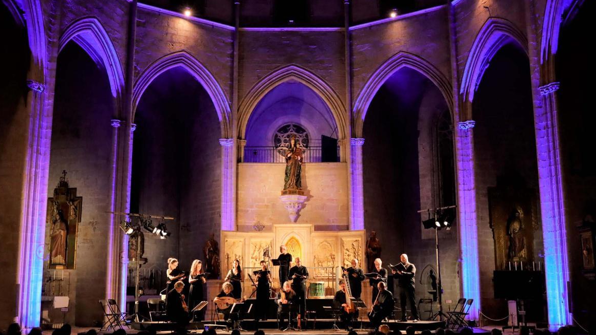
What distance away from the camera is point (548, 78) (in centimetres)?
1408

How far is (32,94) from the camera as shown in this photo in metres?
13.7

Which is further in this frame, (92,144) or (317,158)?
(317,158)

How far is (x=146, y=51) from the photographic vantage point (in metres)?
19.2

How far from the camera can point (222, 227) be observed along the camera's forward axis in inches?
789

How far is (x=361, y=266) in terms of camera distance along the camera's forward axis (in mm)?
18406

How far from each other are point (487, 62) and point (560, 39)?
3.94 metres

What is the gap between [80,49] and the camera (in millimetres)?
19638

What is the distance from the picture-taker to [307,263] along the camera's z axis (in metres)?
18.9

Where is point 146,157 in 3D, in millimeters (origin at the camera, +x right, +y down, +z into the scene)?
(-5529, -366, 22165)

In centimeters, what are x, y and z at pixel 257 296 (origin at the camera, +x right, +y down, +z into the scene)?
(-98, 309, 1458)

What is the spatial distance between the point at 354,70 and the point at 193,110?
6.28m

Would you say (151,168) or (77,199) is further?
(151,168)

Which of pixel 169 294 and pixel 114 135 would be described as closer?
pixel 169 294

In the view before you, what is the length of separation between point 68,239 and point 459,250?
11.7m

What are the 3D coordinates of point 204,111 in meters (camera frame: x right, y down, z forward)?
(-3.46, -2.08, 22.40)

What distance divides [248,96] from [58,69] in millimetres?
6200

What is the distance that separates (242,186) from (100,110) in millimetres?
5151

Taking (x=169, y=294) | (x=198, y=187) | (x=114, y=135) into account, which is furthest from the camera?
(x=198, y=187)

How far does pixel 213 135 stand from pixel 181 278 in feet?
28.0

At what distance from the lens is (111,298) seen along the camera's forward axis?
672 inches

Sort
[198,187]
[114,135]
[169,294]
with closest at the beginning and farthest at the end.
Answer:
1. [169,294]
2. [114,135]
3. [198,187]

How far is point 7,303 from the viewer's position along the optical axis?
1277cm
